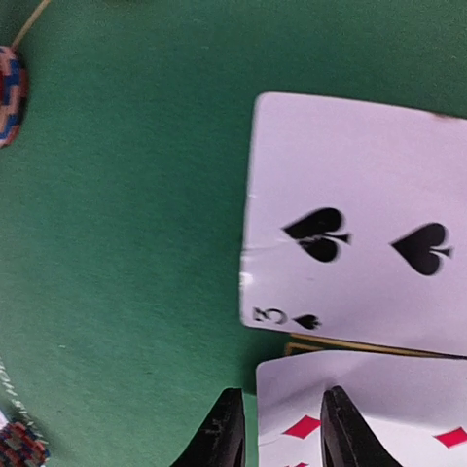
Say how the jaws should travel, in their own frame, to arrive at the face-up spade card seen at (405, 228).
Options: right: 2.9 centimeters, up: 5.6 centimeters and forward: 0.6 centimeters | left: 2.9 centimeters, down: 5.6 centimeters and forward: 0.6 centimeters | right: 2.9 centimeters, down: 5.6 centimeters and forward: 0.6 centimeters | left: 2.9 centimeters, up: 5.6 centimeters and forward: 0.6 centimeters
right: 2.9 centimeters, up: 5.6 centimeters and forward: 0.6 centimeters
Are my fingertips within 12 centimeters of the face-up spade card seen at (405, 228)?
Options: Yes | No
Yes
